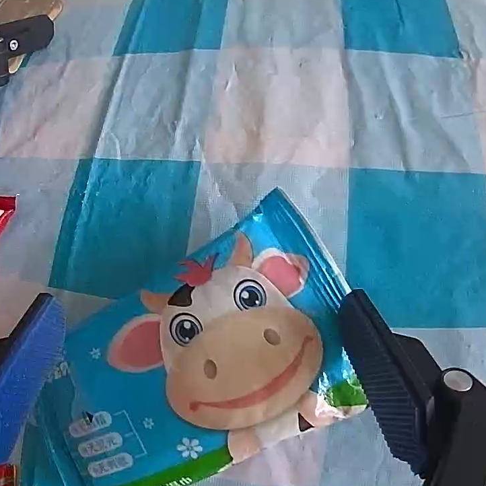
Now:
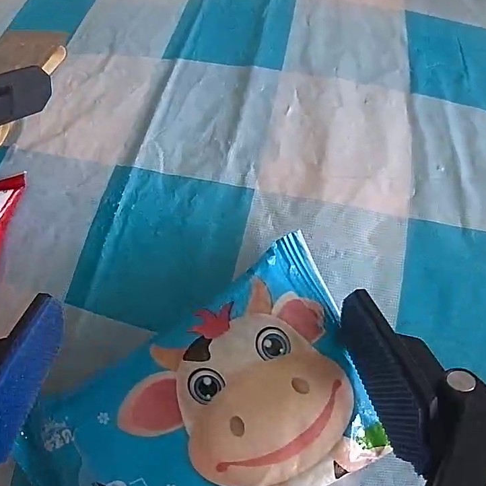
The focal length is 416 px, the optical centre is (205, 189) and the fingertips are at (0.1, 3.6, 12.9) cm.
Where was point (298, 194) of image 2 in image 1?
[241, 160]
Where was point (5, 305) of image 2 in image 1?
out of view
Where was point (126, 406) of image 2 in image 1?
[115, 344]
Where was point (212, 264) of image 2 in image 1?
[168, 236]
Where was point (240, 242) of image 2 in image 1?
[192, 212]
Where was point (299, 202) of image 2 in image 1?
[242, 167]
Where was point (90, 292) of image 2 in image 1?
[68, 275]
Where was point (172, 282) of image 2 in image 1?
[136, 255]
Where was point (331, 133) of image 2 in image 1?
[268, 99]
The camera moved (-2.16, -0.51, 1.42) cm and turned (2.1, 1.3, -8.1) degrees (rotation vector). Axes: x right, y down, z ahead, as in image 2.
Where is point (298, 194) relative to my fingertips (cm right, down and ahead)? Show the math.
In image 1: (241, 160)
Lens distortion: small
With the camera's turn undone = (241, 160) rotated by (-2.1, -1.3, 8.1) degrees = (234, 180)
Disparity in x = 234 − 298 = -64 px
Pixels from centre = 234 − 205 = 29 px
Depth = (focal length × move right − pixels from centre × move ahead) / disparity = (416 × (-2.16) − 29 × 1.42) / (-64) = (-898.56 − 41.18) / (-64) = -939.74 / (-64) = 14.7 cm
Right of the camera = (x − centre x) × depth / focal length = (298 − 205) × 14.7 / 416 = 3.3 cm
Down from the camera = (y − centre y) × depth / focal length = (194 − 189) × 14.7 / 416 = 0.2 cm
Offset = (right, down, depth) − fingertips = (3.3, 0.2, 14.7) − (0.1, 3.6, 12.9) = (3.2, -3.4, 1.8) cm
If I closed now, would that point be between the fingertips? no
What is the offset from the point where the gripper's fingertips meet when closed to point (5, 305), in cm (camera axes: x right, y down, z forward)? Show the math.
In image 1: out of view, so can't triangulate
Estimated depth ≈ 14.0 cm
Right of the camera ≈ -7.6 cm
Down from the camera ≈ 4.4 cm
Offset = (right, down, depth) − fingertips = (-7.6, 4.4, 14.0) − (0.1, 3.6, 12.9) = (-7.7, 0.8, 1.1) cm
If I closed now, would that point be between the fingertips? no
